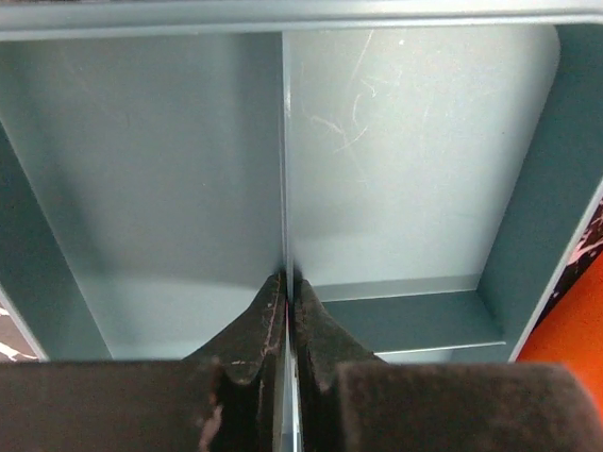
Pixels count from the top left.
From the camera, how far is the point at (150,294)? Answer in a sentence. The distance between the lens and the point at (150,294) is 15.2 cm.
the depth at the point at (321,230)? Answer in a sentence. The distance from the camera to the point at (321,230) comes out to 14.0 cm.
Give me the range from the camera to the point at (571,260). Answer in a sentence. The depth at the point at (571,260) is 15.7 cm.
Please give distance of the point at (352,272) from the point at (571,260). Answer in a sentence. Taking depth into account, the point at (352,272) and the point at (571,260) are 8.3 cm apart.
